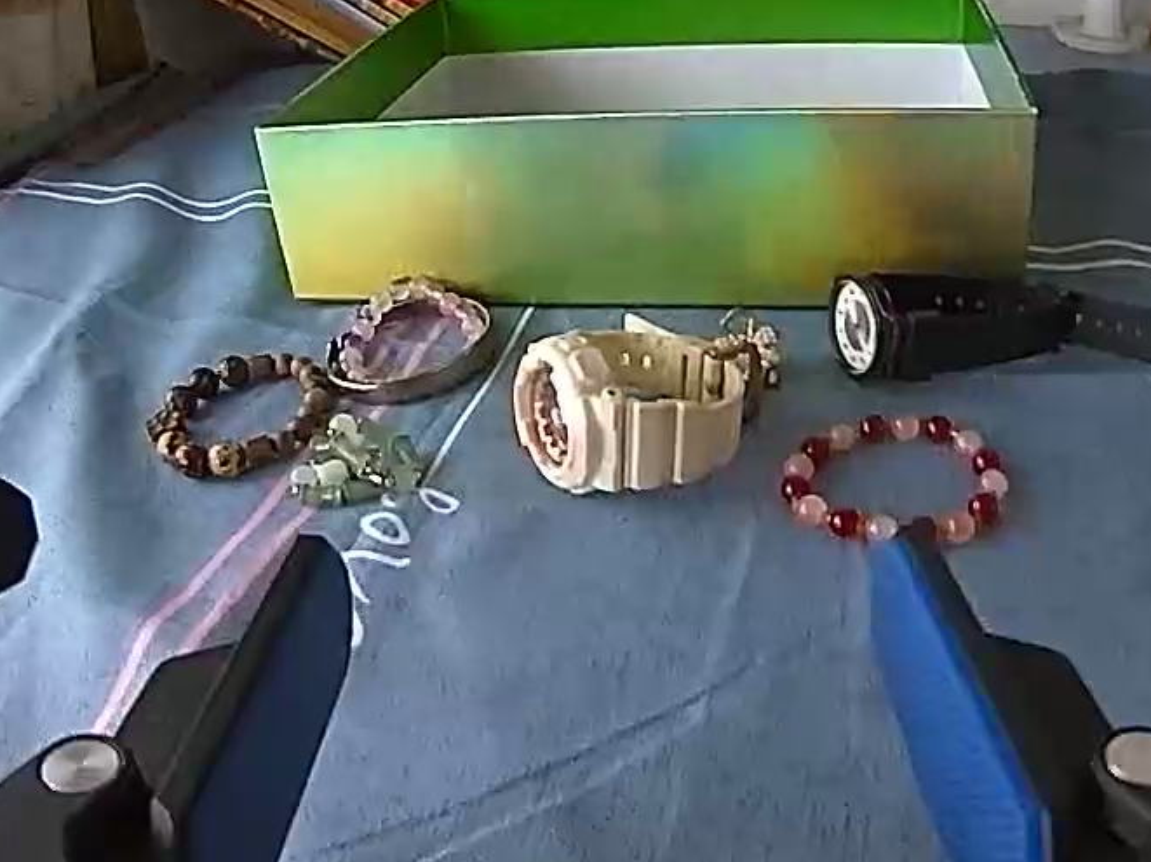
Query: Is the cream watch narrow enough to fit between gripper fingers that open to 10 centimetres?
Result: yes
Query: is the cream watch down or up from the box at <570, 143> in the photo? one word answer
Result: down
